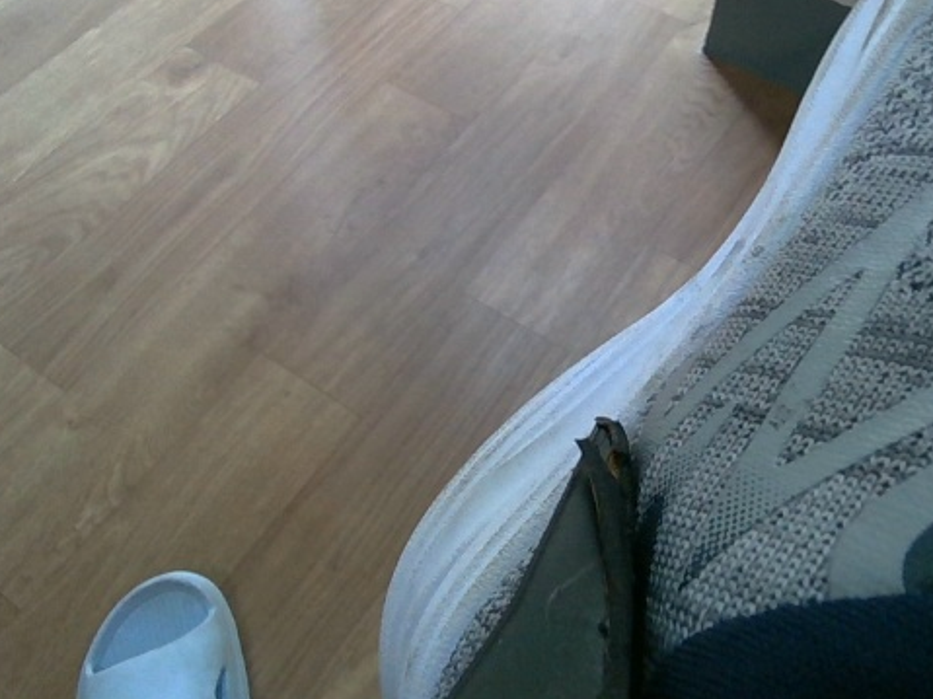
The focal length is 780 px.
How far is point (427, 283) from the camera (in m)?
0.646
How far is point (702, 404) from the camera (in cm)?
9.3
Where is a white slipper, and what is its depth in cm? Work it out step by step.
Position in the image: (154, 657)
Endpoints: (88, 652), (242, 652)
Span in the image = 242 − 88 = 154 px
Real span ≈ 9.4 cm
Distance from the camera = focal length × real span / span in the image = 780 × 9.4 / 154 = 47.6 cm
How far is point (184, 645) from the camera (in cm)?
47.3
